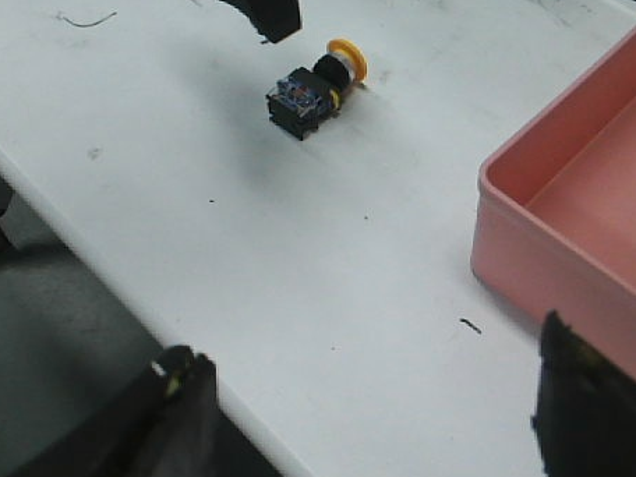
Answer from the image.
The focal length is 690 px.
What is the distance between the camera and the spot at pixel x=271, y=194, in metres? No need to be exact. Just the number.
0.48
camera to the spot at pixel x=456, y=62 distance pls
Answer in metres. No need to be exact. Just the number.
0.55
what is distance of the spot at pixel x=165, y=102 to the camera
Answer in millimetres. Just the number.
525
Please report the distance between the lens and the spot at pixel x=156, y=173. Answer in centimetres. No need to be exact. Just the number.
49
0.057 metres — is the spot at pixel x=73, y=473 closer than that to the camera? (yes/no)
No
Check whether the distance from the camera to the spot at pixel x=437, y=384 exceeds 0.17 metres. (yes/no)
Yes
